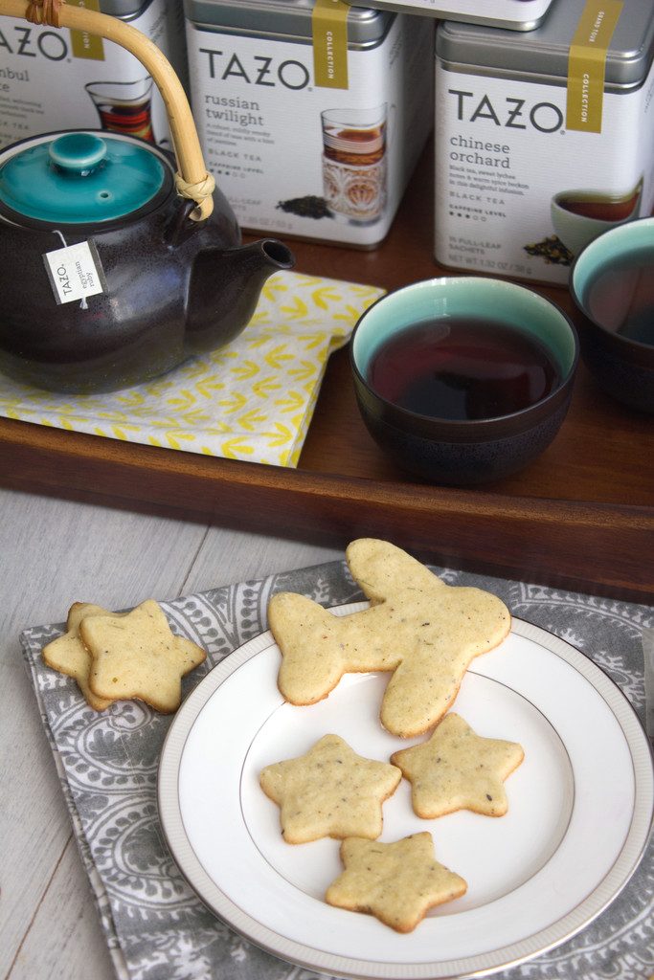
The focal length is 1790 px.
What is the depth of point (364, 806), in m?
0.737
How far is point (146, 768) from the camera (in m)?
0.773
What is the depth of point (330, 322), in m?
0.947
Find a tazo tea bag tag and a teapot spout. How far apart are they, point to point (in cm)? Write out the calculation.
Tazo tea bag tag: pixel (75, 273), depth ≈ 84.2 cm
Teapot spout: pixel (229, 290), depth ≈ 87.1 cm
Offset in the image plane ≈ 7.1 cm
Depth offset = 87.1 − 84.2 = 2.9 cm
Straight-line distance = √(offset in the image plane² + depth offset²) = √(7.1² + 2.9²) = 7.7 cm
